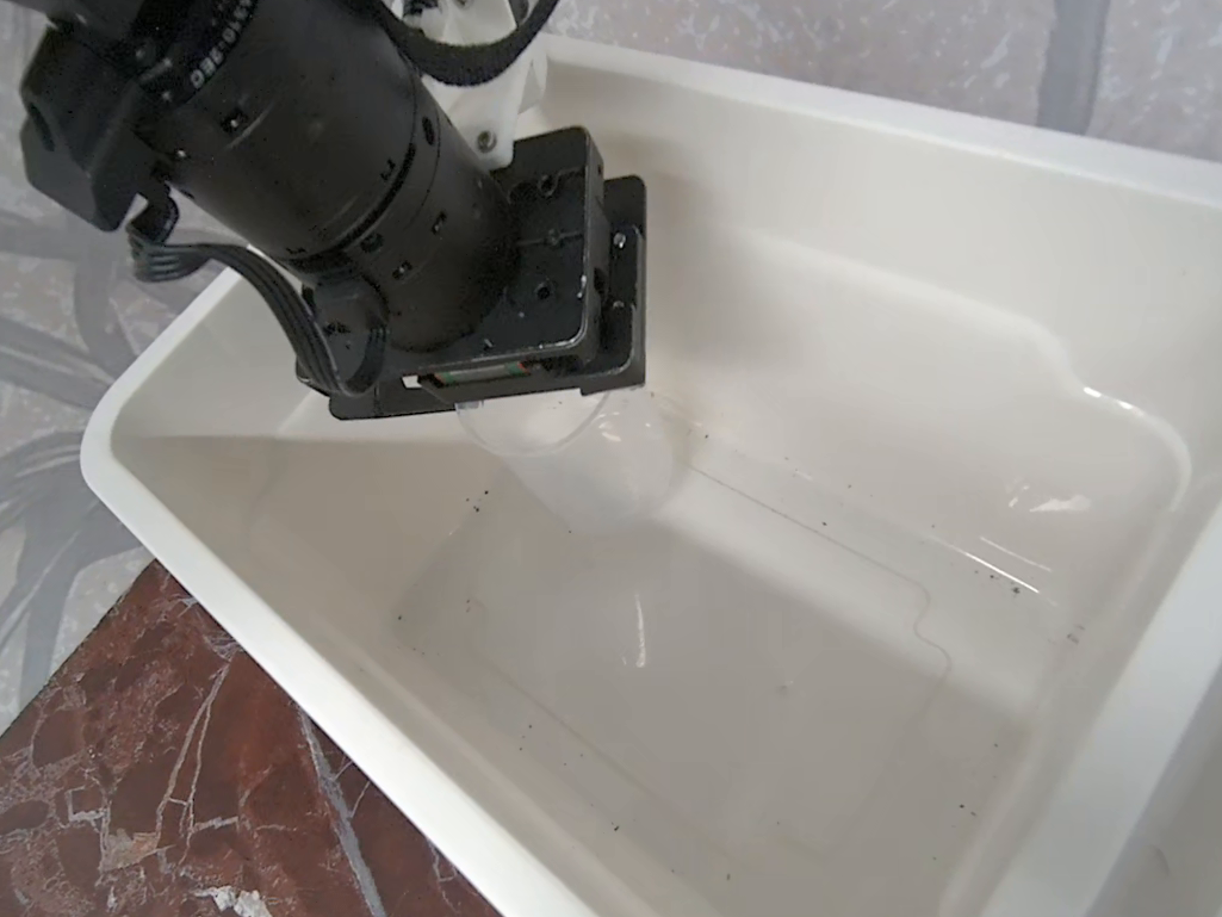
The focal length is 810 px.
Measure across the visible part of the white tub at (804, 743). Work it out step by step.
True size ≈ 23.9 cm
Opposite edges: (462, 872), (1197, 162)
Size in the image = sqrt((1197 - 462)^2 + (872 - 162)^2) = 1022 px
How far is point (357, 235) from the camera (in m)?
0.188
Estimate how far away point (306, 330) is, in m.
0.226
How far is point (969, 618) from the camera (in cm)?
33.6
